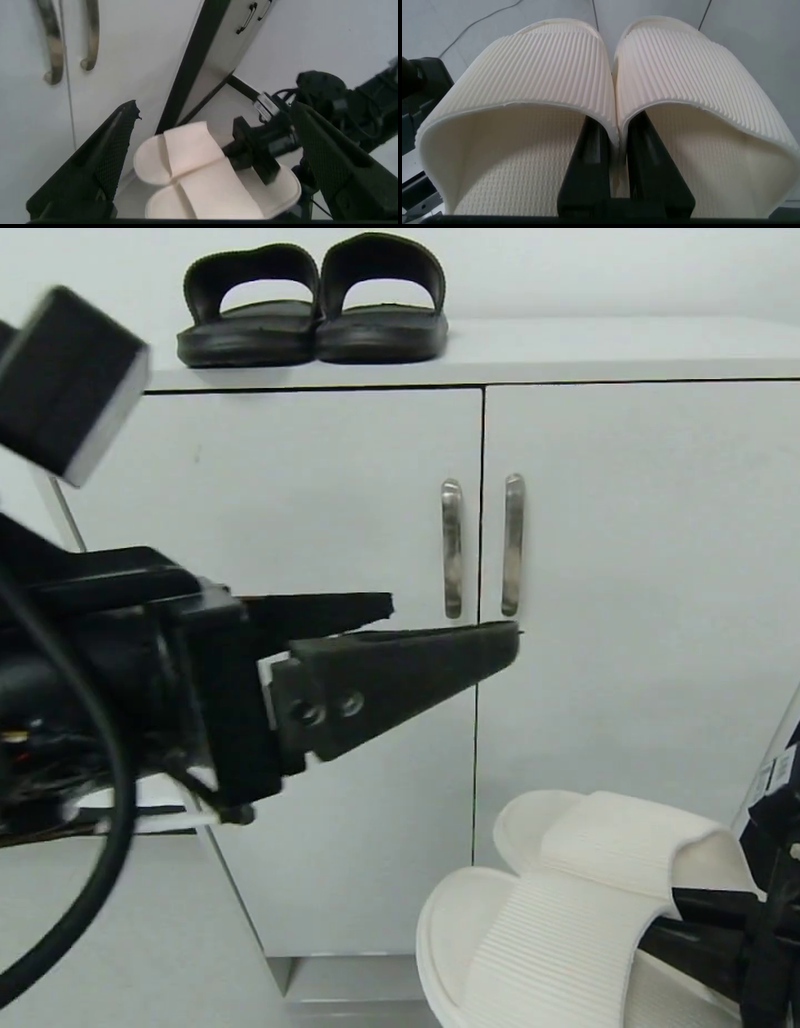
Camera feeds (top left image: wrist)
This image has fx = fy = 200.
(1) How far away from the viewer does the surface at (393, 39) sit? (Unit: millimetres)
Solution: ~893 mm.
